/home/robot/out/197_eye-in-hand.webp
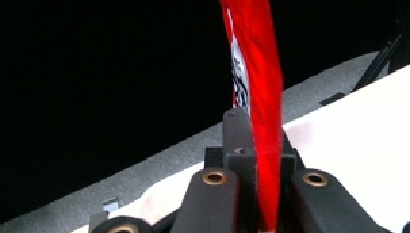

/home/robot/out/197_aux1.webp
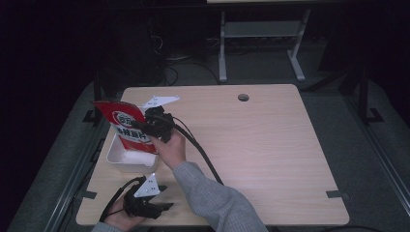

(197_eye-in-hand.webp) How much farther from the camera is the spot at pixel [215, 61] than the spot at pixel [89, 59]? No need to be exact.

I'd say 0.14 m.

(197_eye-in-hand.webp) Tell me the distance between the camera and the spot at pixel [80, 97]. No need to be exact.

That's 0.91 m.

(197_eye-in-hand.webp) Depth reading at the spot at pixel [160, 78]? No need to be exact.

Close to 0.96 m.

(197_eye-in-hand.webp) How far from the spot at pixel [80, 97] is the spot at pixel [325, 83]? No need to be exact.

They're about 0.95 m apart.

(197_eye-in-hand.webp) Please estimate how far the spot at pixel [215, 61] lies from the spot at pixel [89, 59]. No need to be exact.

Looks like 0.39 m.

